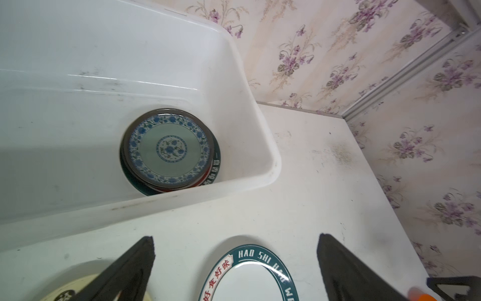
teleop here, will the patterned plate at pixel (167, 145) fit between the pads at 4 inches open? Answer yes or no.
No

